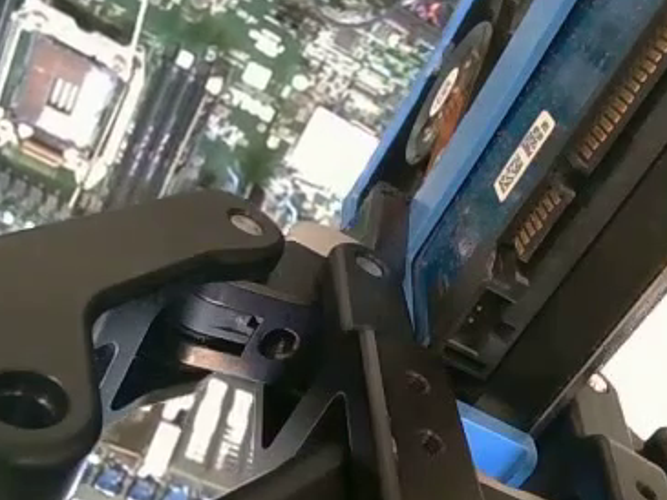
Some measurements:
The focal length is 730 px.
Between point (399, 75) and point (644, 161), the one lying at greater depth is point (399, 75).
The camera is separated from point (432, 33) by 0.43m.
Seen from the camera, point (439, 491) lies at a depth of 0.08m.
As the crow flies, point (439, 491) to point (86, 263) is 0.05m.
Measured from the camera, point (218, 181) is 0.48m away.
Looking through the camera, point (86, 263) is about 0.09m away.
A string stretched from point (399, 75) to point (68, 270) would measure 0.38m.
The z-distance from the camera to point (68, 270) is 0.09m.
